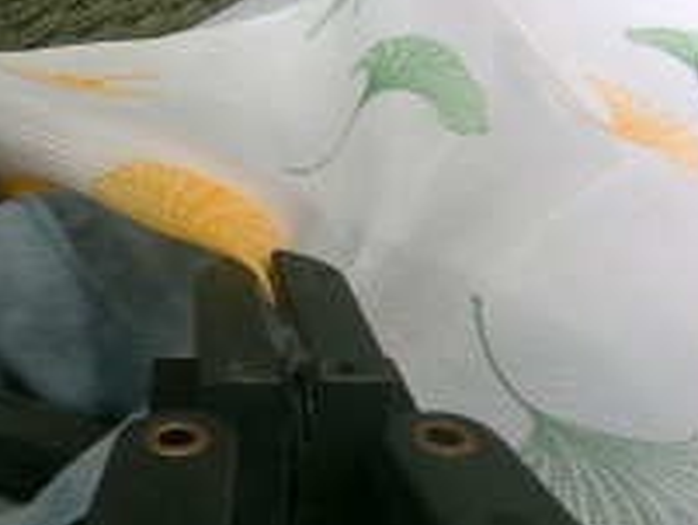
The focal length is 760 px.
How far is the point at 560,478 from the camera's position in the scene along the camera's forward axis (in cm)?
23.3

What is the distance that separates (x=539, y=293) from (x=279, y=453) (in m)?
0.208

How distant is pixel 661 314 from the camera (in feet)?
0.904

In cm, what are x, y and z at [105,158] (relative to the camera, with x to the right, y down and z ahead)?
(-5.3, -2.3, 15.9)

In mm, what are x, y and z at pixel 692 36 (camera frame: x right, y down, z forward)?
(150, -101, 373)

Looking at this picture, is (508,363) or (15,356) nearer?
(15,356)

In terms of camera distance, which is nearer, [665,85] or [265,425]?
[265,425]

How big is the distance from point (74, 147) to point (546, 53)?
0.248 metres

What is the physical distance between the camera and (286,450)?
0.079 metres

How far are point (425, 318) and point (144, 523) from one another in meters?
0.205

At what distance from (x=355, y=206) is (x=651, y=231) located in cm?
10.7

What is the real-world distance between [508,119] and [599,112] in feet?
0.133

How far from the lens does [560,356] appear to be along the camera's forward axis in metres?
0.259

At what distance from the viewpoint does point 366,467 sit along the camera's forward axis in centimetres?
7.7

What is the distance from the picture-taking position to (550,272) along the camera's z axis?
0.280m

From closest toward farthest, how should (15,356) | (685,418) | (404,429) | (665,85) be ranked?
(404,429)
(15,356)
(685,418)
(665,85)

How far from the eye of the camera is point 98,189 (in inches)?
6.14

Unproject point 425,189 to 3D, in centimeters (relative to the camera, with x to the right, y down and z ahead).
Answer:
(2.7, -2.7, 29.1)

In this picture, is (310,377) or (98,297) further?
(98,297)

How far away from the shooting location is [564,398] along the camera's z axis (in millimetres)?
250

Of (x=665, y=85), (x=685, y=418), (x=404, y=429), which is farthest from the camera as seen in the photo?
(x=665, y=85)

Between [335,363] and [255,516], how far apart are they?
18 mm

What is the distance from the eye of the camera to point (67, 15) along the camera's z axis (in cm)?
30.6
